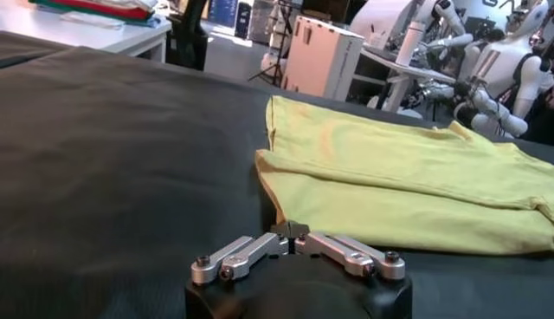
Can you tell how much farther the camera is from pixel x=80, y=96 than from pixel x=379, y=219?
Looks like 3.0 in.
Which is farther out, the T-shirt at x=415, y=187 or pixel x=334, y=60?
That's pixel x=334, y=60.
how much farther is pixel x=327, y=109 compared to pixel x=101, y=190
That's about 10.8 in.
How far does pixel x=208, y=184 lie from the point of view of this shot?
About 10.4 in from the camera.
